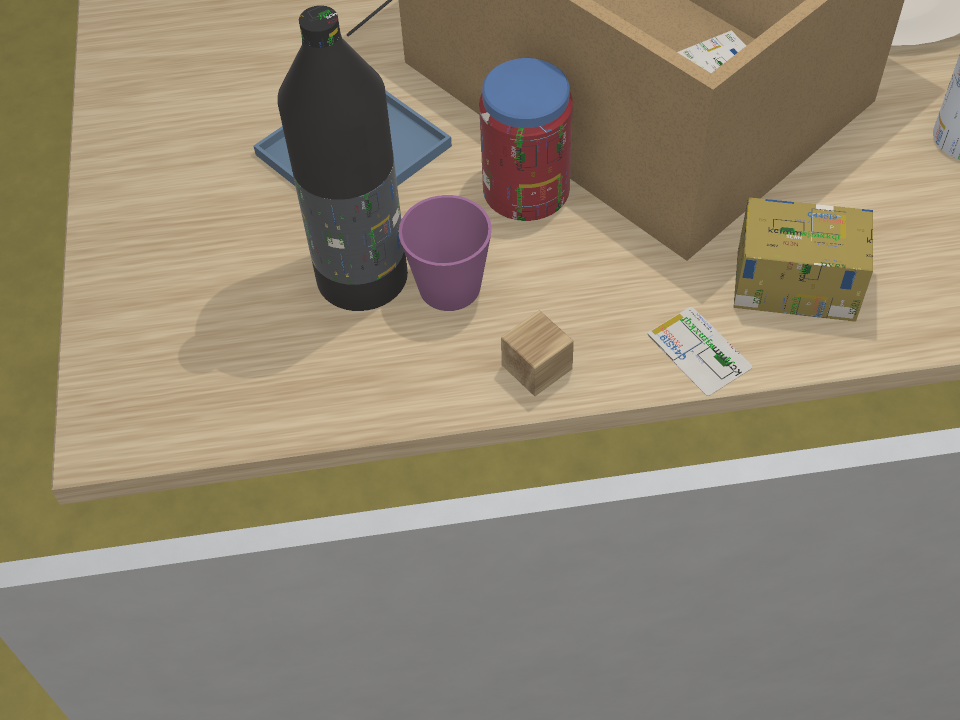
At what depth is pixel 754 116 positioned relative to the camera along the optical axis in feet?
3.791

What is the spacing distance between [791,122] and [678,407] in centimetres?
29.9

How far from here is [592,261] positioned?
4.088ft

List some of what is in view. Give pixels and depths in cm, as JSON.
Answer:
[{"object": "box", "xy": [804, 259], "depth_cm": 114.3}, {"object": "cup", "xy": [446, 242], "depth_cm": 122.8}]

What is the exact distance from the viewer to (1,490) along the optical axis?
217.3 cm

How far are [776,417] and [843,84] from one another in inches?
40.16

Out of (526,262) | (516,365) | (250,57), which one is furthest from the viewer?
(250,57)

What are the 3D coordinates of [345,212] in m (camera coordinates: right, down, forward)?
(-0.115, -0.126, 1.108)

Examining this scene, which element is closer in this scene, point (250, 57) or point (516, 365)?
point (516, 365)

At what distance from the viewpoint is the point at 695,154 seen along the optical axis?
3.715 feet

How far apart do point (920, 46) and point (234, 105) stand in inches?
29.12

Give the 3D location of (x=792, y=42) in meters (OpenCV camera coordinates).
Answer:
(0.269, -0.274, 1.120)

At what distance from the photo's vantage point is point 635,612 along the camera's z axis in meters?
1.105

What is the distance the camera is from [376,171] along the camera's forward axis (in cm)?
108.7

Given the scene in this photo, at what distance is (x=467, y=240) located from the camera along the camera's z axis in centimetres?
121.9

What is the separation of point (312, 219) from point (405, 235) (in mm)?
92

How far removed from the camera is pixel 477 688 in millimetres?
1195

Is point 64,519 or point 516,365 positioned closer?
point 516,365
